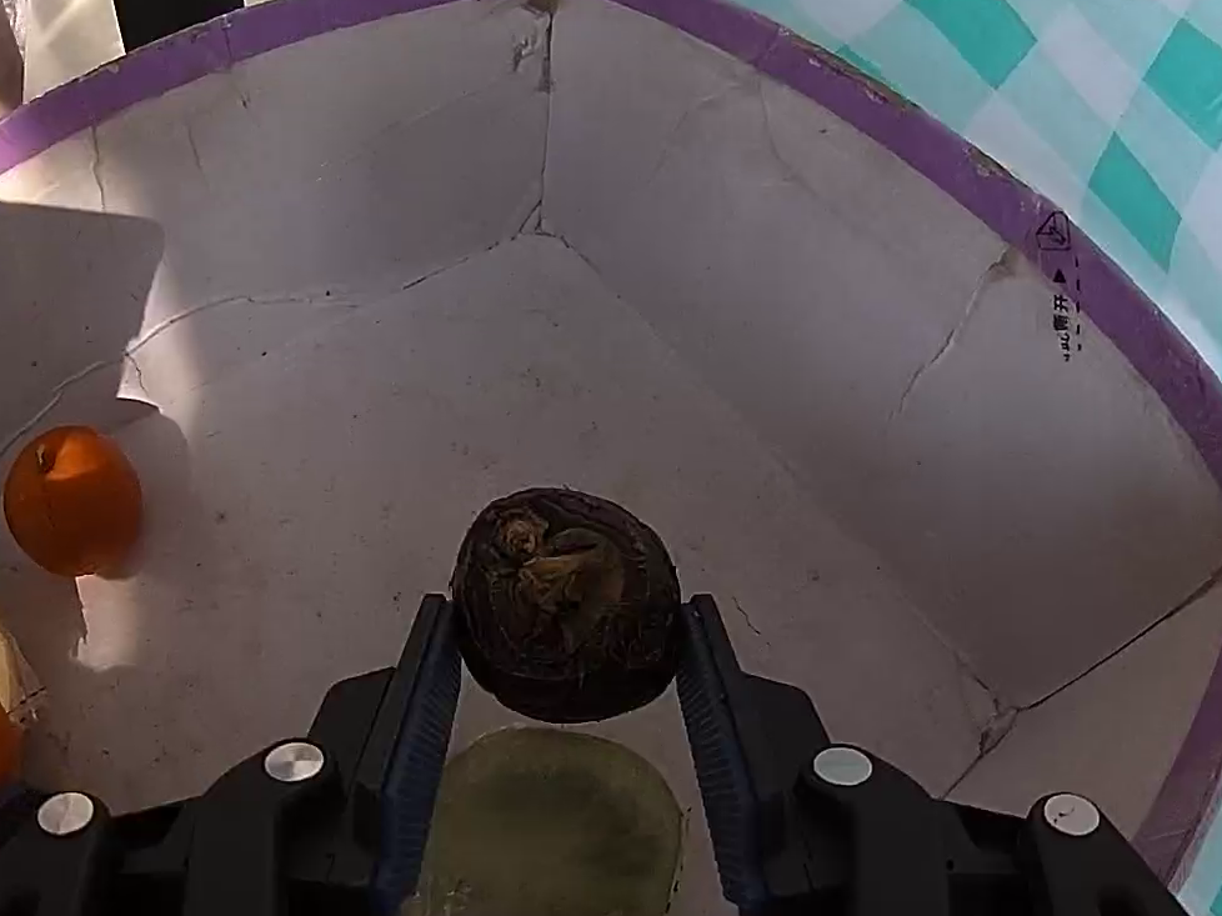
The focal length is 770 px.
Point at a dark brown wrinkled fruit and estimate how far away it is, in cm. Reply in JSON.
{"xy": [564, 591], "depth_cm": 11.1}
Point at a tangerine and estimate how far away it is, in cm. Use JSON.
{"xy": [71, 484], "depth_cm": 17.9}
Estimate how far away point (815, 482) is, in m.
0.225
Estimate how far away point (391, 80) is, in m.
0.206
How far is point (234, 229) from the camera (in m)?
0.213
